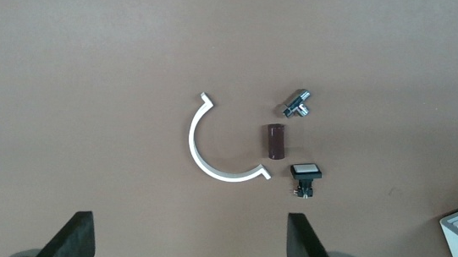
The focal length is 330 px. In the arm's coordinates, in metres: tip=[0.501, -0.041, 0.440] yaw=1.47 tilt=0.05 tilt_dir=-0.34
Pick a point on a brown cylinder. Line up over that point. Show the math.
Brown cylinder: pixel (277, 146)
Where the gripper would land: (208, 108)
Offset right in the image ≈ 0.122 m
Offset up in the image ≈ -0.070 m
Image right, in the arm's axes = (cos(yaw), sin(yaw)) = (cos(1.47), sin(1.47)) = (0.101, 0.995)
Image up, in the arm's axes = (-sin(yaw), cos(yaw)) = (-0.995, 0.101)
Move = offset right × image right + offset up × image up = 0.122 × (0.101, 0.995) + (-0.070) × (-0.995, 0.101) = (0.082, 0.114) m
New position = tip + move = (0.501, -0.041) + (0.082, 0.114) = (0.583, 0.073) m
Distance to move = √(0.082² + 0.114²) = 0.140 m
Already lined up (within 0.02 m)? 0.140 ≥ 0.02, so no
